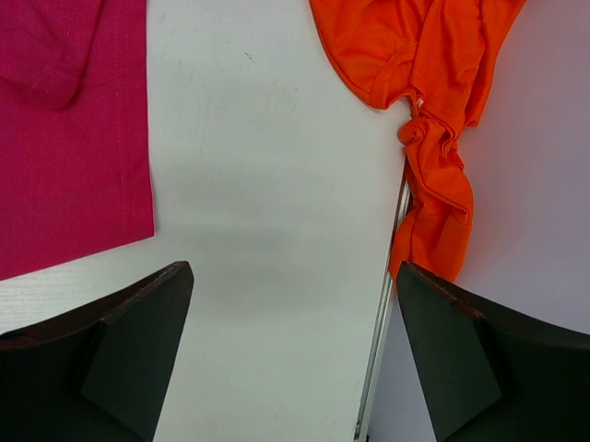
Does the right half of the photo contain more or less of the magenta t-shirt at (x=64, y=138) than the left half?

Less

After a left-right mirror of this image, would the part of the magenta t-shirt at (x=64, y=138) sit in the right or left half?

Right

